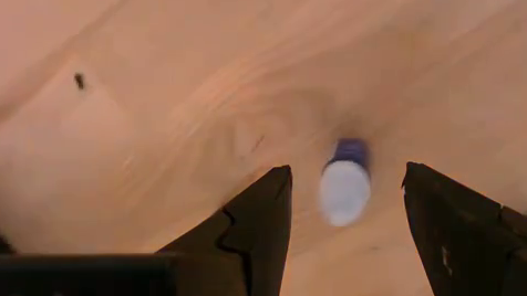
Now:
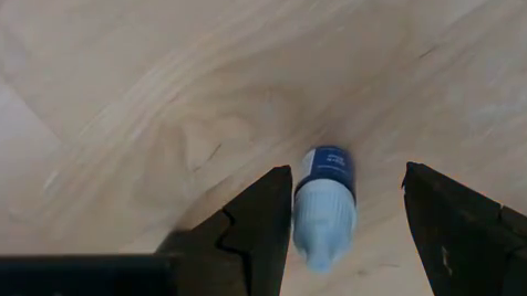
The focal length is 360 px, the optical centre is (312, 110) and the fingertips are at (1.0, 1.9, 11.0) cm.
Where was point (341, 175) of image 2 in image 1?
[360, 164]
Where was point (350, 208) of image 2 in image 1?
[367, 190]
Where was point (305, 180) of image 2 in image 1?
[328, 167]
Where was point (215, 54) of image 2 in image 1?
[261, 66]
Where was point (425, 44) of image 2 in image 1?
[432, 57]
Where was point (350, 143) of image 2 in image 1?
[370, 135]
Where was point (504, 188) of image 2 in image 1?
[500, 178]
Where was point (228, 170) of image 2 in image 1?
[268, 159]
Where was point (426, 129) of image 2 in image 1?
[431, 126]
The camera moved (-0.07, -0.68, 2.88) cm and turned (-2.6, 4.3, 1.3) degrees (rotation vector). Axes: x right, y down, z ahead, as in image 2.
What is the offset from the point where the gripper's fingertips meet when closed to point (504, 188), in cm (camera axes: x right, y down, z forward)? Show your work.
Same point in image 1: (500, 178)
Lens distortion: small
Corrected for the turn = (500, 178) rotated by (2.6, -4.3, -1.3) degrees = (467, 155)
Shift in x = 467 - 504 = -37 px
Pixels from centre = 467 - 312 = 155 px
Depth = (focal length * move right - pixels from centre * move ahead) / shift = (360 * (-0.07) - 155 * 2.88) / (-37) = (-25.2 - 446.4) / (-37) = -471.6 / (-37) = 12.7 cm
Right of the camera = (x - centre x) * depth / focal length = (504 - 312) * 12.7 / 360 = 6.8 cm
Down from the camera = (y - centre y) * depth / focal length = (188 - 110) * 12.7 / 360 = 2.8 cm
From the fingertips = (right, down, depth) - fingertips = (6.8, 2.8, 12.7) - (1.0, 1.9, 11.0) = (5.8, 0.9, 1.7) cm
If I closed now, would that point be between the fingertips? no
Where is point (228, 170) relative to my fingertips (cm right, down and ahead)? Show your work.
Same point in image 1: (268, 159)
Lens distortion: small
Corrected for the turn = (268, 159) rotated by (2.6, -4.3, -1.3) degrees = (242, 144)
Shift in y = 144 - 170 = -26 px
Pixels from centre = 144 - 110 = 34 px
Depth = (focal length * move down - pixels from centre * move ahead) / shift = (360 * (-0.68) - 34 * 2.88) / (-26) = (-244.8 - 97.92) / (-26) = -342.72 / (-26) = 13.2 cm
Right of the camera = (x - centre x) * depth / focal length = (228 - 312) * 13.2 / 360 = -3.1 cm
Down from the camera = (y - centre y) * depth / focal length = (170 - 110) * 13.2 / 360 = 2.2 cm
From the fingertips = (right, down, depth) - fingertips = (-3.1, 2.2, 13.2) - (1.0, 1.9, 11.0) = (-4.1, 0.3, 2.2) cm
If I closed now, would that point be between the fingertips? no
